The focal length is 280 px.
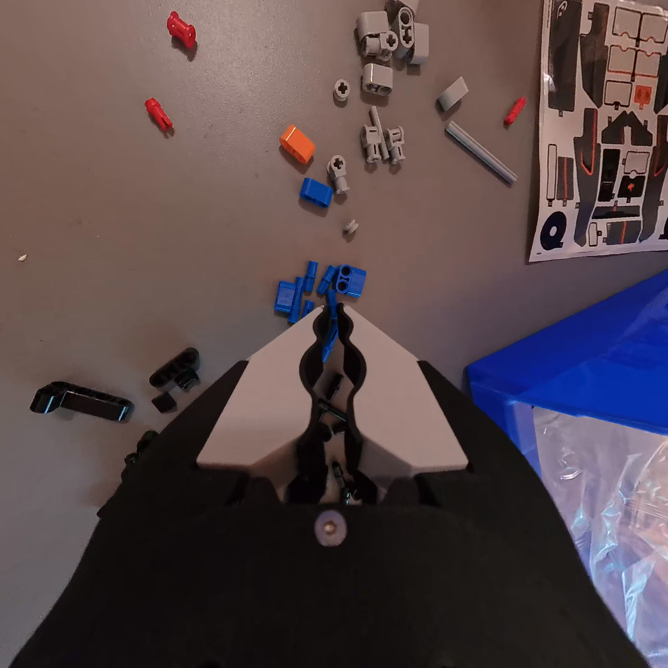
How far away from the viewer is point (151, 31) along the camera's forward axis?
113mm

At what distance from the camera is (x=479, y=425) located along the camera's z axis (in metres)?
0.073

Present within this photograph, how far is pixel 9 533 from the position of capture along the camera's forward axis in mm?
132

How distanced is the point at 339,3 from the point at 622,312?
9.36 inches

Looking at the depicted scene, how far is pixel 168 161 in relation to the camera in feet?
0.404

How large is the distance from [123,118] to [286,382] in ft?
0.427

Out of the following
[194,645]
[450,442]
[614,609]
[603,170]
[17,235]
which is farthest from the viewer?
[603,170]

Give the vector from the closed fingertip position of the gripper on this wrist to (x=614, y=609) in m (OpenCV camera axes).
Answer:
(0.154, 0.167, 0.002)

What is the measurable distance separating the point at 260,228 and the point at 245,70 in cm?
6.6

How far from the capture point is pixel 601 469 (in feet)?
0.510

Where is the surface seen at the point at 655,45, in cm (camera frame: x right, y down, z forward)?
(21.0, -18.8, 18.3)

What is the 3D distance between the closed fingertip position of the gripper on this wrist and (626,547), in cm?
20.8

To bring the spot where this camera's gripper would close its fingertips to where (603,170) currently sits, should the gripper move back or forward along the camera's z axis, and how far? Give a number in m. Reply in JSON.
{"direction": "forward", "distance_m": 0.037}

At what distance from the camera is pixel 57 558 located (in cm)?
14.1

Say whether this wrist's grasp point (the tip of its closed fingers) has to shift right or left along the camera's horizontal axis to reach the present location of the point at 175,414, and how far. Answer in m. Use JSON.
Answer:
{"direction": "left", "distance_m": 0.082}

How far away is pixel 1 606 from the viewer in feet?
0.450

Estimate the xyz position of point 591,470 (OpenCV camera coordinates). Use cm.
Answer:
(14.5, 7.7, 15.8)

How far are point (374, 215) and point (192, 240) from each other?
3.70 inches

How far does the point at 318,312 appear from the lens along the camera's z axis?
122 mm

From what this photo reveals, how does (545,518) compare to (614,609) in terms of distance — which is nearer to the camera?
(545,518)

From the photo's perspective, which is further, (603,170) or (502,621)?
(603,170)

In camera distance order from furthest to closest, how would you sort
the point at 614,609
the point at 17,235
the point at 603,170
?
1. the point at 603,170
2. the point at 614,609
3. the point at 17,235

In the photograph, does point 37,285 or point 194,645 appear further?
point 37,285

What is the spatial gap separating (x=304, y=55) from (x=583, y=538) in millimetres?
295

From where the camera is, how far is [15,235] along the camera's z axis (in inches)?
4.46

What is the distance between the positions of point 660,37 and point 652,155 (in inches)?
2.76

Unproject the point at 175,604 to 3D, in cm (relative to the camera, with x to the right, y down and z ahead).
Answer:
(-2.3, 3.9, 4.1)
